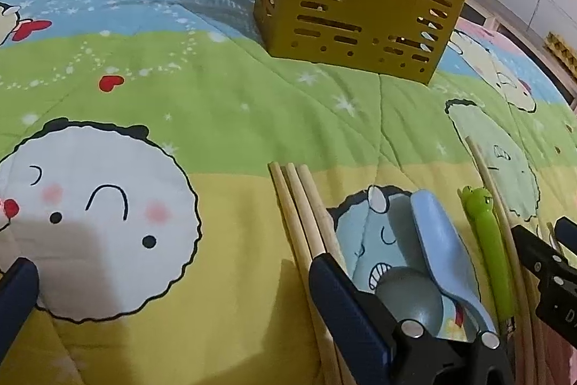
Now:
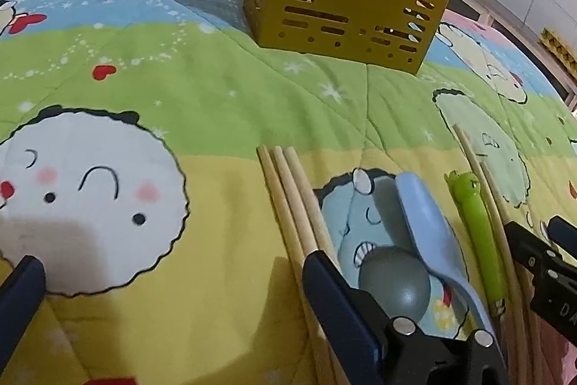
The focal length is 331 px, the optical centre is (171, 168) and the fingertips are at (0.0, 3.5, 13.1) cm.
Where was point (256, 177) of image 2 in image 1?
[269, 195]
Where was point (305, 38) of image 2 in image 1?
[317, 47]
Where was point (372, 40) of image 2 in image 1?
[385, 49]
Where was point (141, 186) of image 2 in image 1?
[150, 206]
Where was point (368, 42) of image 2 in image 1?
[380, 52]
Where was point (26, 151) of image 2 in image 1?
[30, 167]
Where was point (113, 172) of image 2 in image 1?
[122, 190]
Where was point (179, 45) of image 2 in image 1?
[189, 54]
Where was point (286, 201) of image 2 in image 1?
[298, 219]
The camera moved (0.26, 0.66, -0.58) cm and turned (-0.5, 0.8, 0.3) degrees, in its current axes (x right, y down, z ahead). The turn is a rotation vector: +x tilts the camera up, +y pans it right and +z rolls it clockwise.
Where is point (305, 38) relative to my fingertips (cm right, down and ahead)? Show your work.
In image 1: (317, 47)
Lens distortion: too large to triangulate
Depth by eye ≈ 21.0 cm
Right of the camera ≈ 9.6 cm
Down from the camera ≈ -9.3 cm
From the fingertips = (right, down, depth) - fingertips = (9.6, -9.3, 21.0) - (0.0, 3.5, 13.1) = (9.6, -12.8, 7.9) cm
Between the fingers? no
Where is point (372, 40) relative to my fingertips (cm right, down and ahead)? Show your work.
In image 1: (385, 49)
Lens distortion: too large to triangulate
Depth by eye ≈ 20.3 cm
Right of the camera ≈ 15.3 cm
Down from the camera ≈ -9.7 cm
From the fingertips = (right, down, depth) - fingertips = (15.3, -9.7, 20.3) - (0.0, 3.5, 13.1) = (15.3, -13.2, 7.2) cm
Between the fingers? no
